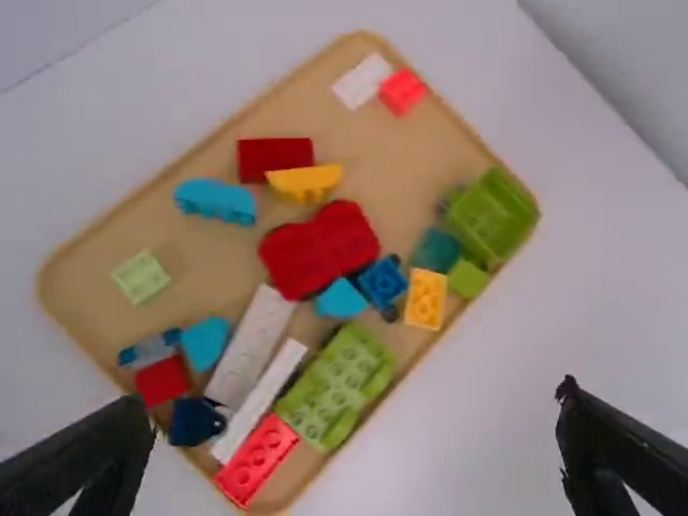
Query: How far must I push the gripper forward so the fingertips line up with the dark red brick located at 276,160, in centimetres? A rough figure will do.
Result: 28
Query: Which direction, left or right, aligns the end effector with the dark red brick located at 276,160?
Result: left
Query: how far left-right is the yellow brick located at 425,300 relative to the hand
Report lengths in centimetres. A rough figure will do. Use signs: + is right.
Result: 6
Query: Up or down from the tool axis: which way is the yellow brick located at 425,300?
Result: down
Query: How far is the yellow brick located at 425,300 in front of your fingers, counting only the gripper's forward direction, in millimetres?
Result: 237
